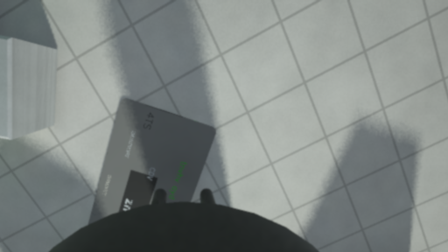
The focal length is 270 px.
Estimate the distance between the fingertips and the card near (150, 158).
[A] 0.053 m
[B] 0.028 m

B

